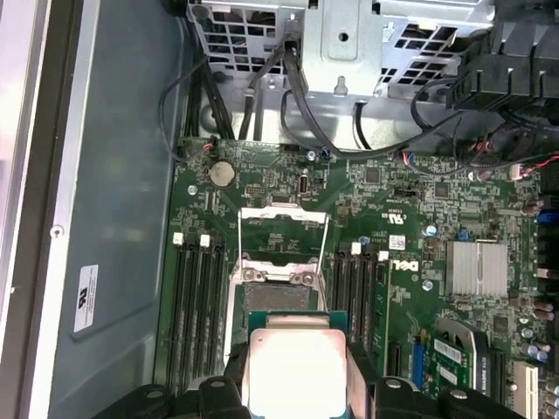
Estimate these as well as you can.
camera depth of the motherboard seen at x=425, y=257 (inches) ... 10.9
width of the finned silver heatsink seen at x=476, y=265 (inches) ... 1.8
